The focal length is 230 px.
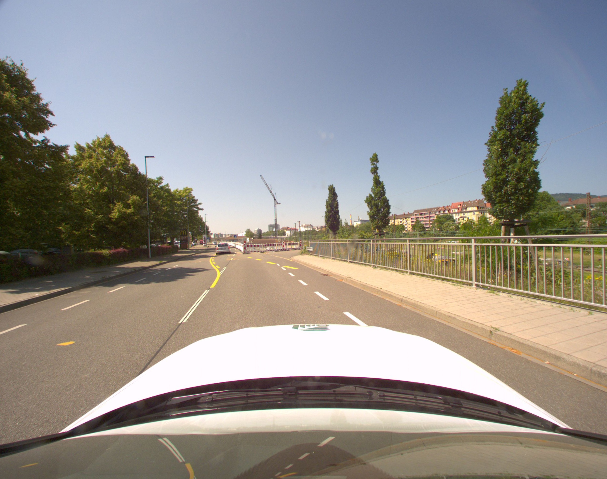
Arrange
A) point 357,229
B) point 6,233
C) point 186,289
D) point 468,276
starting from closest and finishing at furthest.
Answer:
point 468,276 < point 186,289 < point 6,233 < point 357,229

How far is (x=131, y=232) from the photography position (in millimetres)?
19788

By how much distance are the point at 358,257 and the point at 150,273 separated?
1128cm

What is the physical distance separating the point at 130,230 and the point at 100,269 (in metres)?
7.52

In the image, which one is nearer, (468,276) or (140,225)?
(468,276)

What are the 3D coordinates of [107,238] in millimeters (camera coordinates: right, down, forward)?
(-17408, 2, 19738)

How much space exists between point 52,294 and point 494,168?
46.3ft

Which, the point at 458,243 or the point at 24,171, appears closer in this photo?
the point at 458,243

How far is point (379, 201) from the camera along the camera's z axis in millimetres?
13161

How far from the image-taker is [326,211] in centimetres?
2036

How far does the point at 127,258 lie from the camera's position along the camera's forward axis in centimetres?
1888

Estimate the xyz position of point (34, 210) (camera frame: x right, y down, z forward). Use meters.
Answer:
(-12.85, -1.29, 10.66)

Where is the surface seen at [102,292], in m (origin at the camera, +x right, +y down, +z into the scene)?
(-6.80, 1.80, 7.54)

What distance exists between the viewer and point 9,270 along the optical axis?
908 cm

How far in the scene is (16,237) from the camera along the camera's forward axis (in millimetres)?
9714

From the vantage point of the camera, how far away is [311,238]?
73.2 ft

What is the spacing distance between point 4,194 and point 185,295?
9510mm

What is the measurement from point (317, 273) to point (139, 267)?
41.2ft

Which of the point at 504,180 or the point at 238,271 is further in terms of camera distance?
the point at 238,271

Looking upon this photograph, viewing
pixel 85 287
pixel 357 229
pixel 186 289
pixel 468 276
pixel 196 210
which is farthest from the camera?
pixel 196 210

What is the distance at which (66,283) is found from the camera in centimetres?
899

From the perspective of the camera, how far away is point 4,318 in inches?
207

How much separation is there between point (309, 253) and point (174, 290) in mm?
13808
